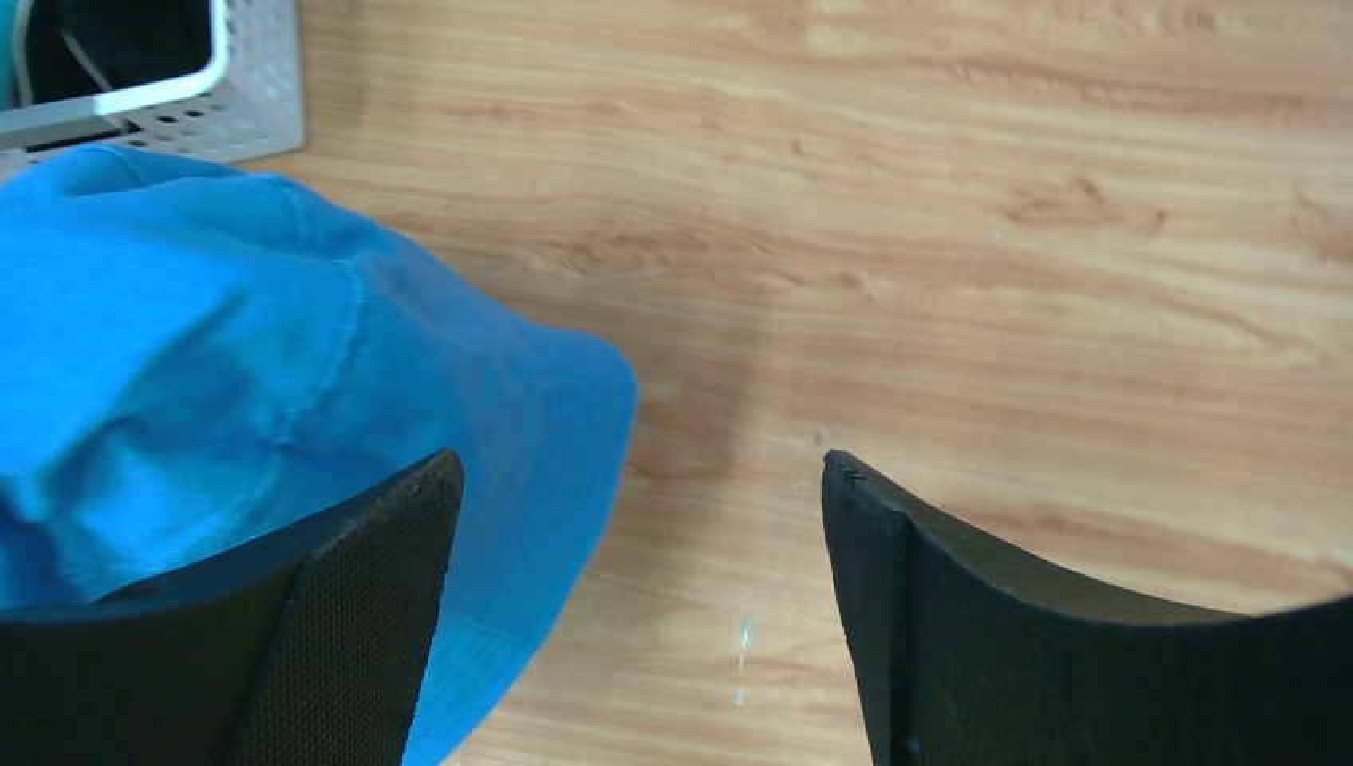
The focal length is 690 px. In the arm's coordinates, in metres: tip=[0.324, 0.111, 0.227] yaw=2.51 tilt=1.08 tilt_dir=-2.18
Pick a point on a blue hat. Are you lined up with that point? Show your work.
Blue hat: at (251, 351)
Spot straight below the gripper: (682, 504)
Error right in the picture ~ -0.077 m
Error up in the picture ~ 0.022 m
Picture right, in the arm's axes = (cos(yaw), sin(yaw)) = (cos(2.51), sin(2.51)) = (-0.807, 0.590)
Picture up, in the arm's axes = (-sin(yaw), cos(yaw)) = (-0.590, -0.807)
Move = error right * picture right + error up * picture up = -0.077 * (-0.807, 0.590) + 0.022 * (-0.590, -0.807) = (0.049, -0.063) m
Target = tip + move = (0.324, 0.111) + (0.049, -0.063) = (0.373, 0.048) m
Length of the move = sqrt(0.049**2 + (-0.063)**2) = 0.080 m
Lined up (within 0.02 m)? 0.080 >= 0.02, so no
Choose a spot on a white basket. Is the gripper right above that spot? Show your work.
White basket: at (222, 115)
Spot straight below the gripper: (682, 504)
Error right in the picture ~ -0.235 m
Error up in the picture ~ 0.196 m
Picture right, in the arm's axes = (cos(yaw), sin(yaw)) = (cos(2.51), sin(2.51)) = (-0.807, 0.590)
Picture up, in the arm's axes = (-sin(yaw), cos(yaw)) = (-0.590, -0.807)
Move = error right * picture right + error up * picture up = -0.235 * (-0.807, 0.590) + 0.196 * (-0.590, -0.807) = (0.074, -0.297) m
Target = tip + move = (0.324, 0.111) + (0.074, -0.297) = (0.398, -0.186) m
Length of the move = sqrt(0.074**2 + (-0.297)**2) = 0.306 m
Lined up (within 0.02 m)? 0.306 >= 0.02, so no
